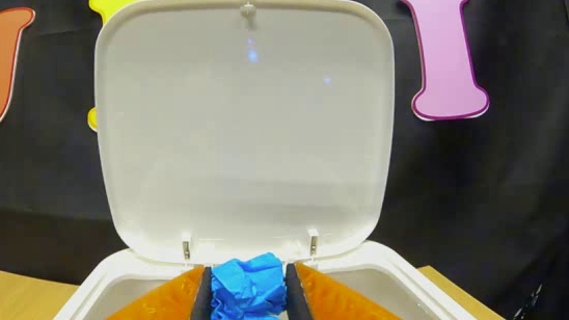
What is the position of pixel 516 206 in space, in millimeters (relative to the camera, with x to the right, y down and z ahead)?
(494, 125, 576)

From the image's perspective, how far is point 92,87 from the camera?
0.46m

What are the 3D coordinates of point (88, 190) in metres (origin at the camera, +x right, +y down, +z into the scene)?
(-0.309, 0.063, 0.463)

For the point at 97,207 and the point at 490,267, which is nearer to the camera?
the point at 97,207

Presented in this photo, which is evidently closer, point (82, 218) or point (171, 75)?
point (171, 75)

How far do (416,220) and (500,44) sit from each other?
16.74 inches

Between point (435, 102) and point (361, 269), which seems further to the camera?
point (435, 102)

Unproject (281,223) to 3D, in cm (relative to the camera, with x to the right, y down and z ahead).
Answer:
(-0.1, 4.7, 21.3)

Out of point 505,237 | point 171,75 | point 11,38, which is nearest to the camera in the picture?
point 171,75

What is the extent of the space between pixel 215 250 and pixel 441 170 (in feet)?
1.58

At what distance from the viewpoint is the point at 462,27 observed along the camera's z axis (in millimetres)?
484

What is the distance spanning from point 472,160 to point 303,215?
49.1 centimetres

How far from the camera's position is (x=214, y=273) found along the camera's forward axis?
142mm

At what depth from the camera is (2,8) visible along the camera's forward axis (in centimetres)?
40.2

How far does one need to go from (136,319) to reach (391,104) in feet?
0.62

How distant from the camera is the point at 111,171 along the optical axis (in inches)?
7.23

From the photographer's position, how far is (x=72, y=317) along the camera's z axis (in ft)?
0.42

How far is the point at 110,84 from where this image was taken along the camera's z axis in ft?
0.55

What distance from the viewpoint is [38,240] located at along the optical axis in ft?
1.49

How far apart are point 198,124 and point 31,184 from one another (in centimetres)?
46.7

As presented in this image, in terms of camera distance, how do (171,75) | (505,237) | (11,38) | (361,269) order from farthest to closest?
(505,237) → (11,38) → (361,269) → (171,75)

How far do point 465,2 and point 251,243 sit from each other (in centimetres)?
59.1

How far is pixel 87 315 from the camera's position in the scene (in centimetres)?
14.0
